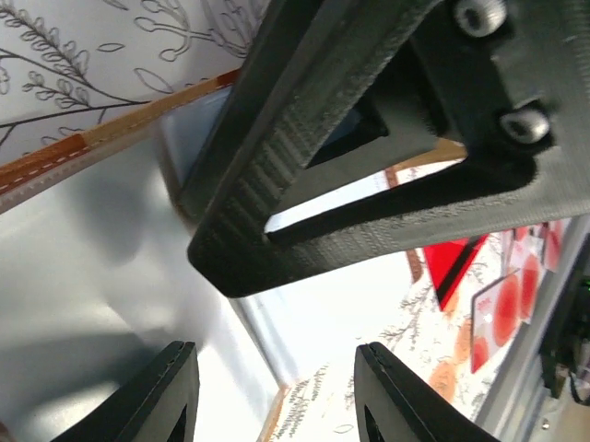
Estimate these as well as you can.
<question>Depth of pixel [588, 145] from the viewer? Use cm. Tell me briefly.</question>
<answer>About 7.0 cm from the camera.</answer>
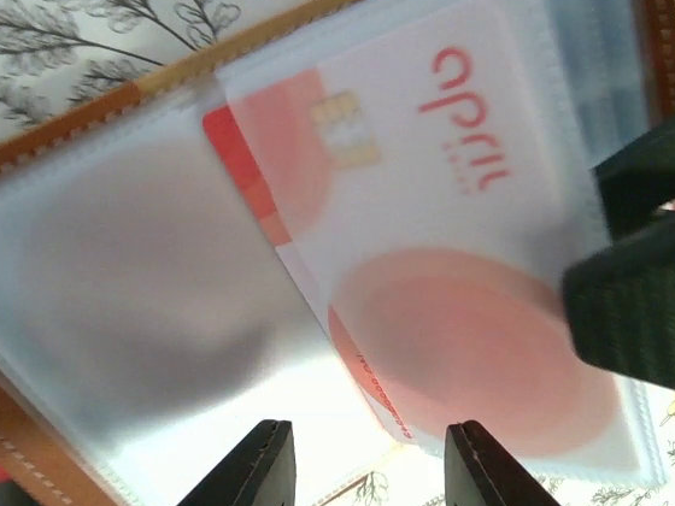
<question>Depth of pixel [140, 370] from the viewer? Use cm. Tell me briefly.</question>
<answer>About 10.8 cm from the camera.</answer>
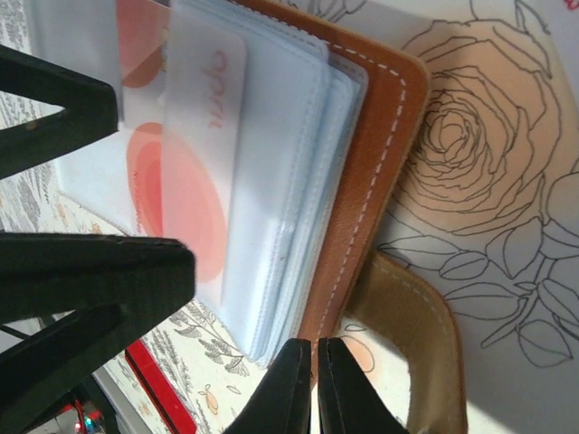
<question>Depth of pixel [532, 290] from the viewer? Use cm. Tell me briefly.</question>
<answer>About 6.7 cm from the camera.</answer>
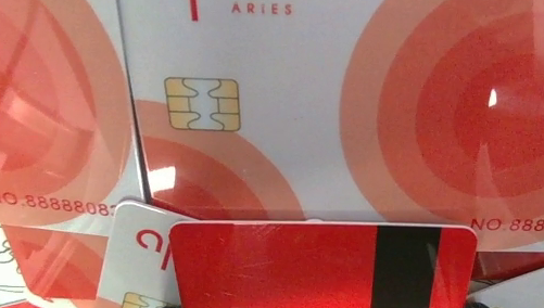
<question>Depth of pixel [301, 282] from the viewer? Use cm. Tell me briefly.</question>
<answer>About 8.5 cm from the camera.</answer>
